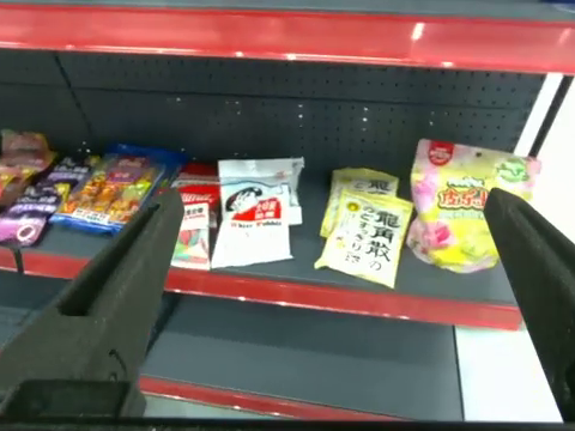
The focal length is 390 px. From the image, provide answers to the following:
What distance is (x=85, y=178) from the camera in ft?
2.738

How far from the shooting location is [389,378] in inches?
36.70

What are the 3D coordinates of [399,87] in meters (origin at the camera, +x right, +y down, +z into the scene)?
(0.204, -0.230, 0.706)

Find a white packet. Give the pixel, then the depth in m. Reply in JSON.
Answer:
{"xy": [255, 210], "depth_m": 0.721}

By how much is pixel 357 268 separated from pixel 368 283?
0.029m

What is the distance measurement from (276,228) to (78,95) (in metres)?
0.521

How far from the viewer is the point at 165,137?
0.880 metres

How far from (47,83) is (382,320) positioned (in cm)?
94.8

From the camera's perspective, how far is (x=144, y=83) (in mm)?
793

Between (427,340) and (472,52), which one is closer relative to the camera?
(472,52)

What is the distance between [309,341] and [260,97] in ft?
2.002

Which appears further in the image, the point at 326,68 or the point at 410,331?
the point at 410,331

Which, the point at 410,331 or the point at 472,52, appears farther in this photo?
the point at 410,331

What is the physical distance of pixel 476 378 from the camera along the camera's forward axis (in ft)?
3.199

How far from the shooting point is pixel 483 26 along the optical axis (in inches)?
12.86

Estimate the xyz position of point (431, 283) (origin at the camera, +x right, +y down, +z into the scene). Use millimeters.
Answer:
(241, 113, 646)

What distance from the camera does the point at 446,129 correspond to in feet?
2.444

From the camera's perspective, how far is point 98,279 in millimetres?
88
